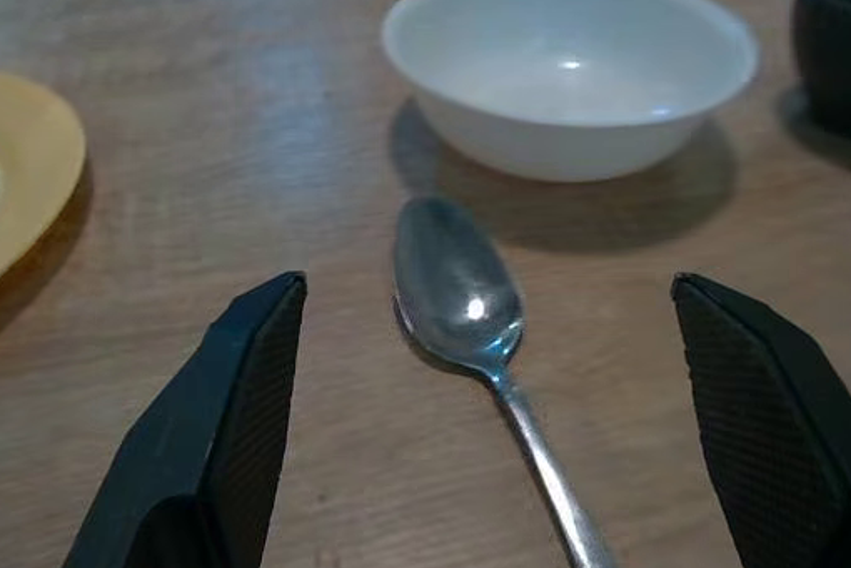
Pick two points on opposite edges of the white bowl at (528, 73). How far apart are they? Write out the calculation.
True size ≈ 13.5 cm
Edges: (397, 73), (756, 73)
Size in the image = 756 − 397 = 359 px
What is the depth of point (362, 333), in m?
0.20
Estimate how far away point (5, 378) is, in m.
0.19
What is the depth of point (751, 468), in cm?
7.9
